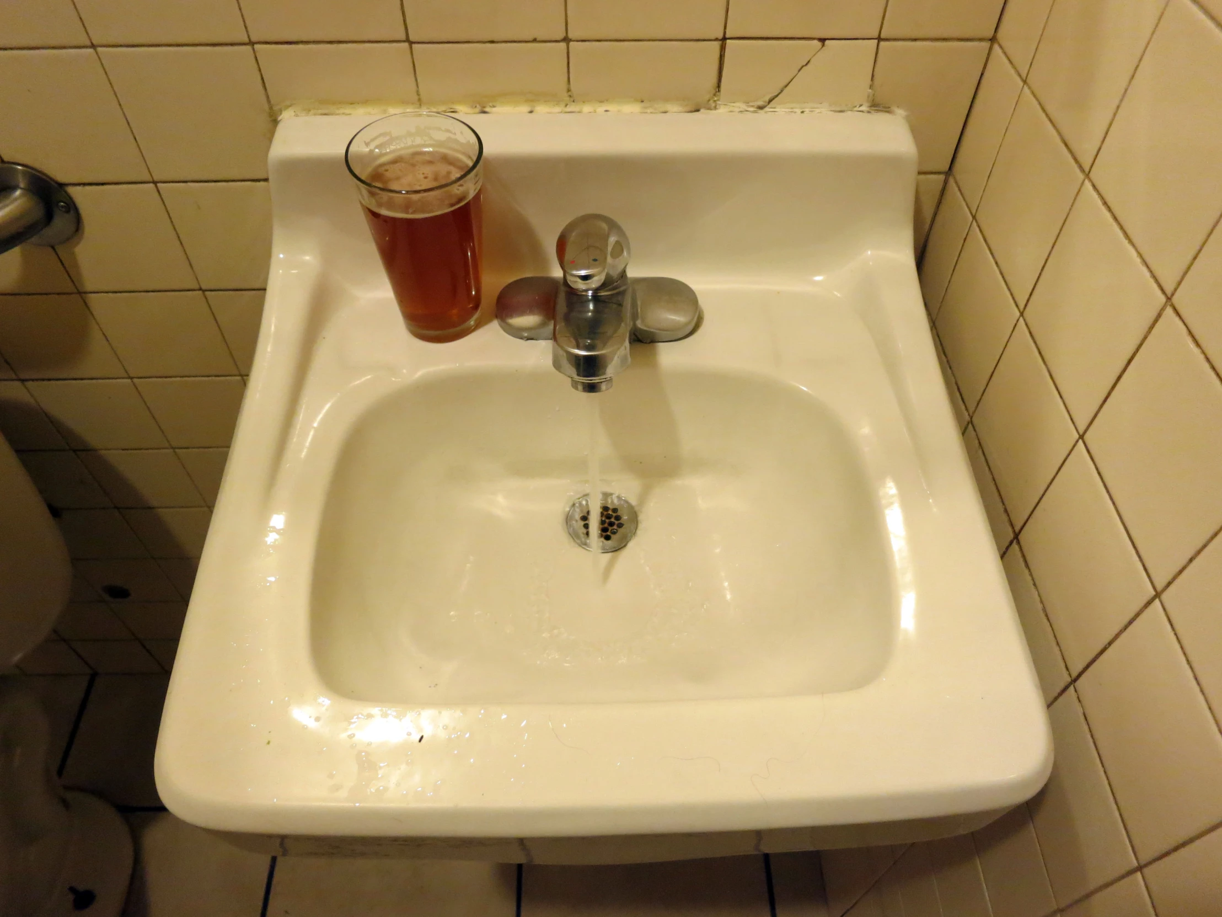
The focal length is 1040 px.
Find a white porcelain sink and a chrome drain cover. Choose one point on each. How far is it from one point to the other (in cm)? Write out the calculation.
White porcelain sink: pixel (731, 559), depth: about 73.0 cm
Chrome drain cover: pixel (606, 521), depth: about 75.9 cm
Gap across the image: about 9.1 cm
Depth gap = 75.9 - 73.0 = 2.9 cm
Total distance = sqrt(gap across the image^2 + depth gap^2) = sqrt(9.1^2 + 2.9^2) = 9.6 cm
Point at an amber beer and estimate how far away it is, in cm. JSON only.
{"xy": [424, 220], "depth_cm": 63.4}
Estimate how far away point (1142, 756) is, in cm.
53.1
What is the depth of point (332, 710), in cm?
54.4
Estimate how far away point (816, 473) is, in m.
0.698
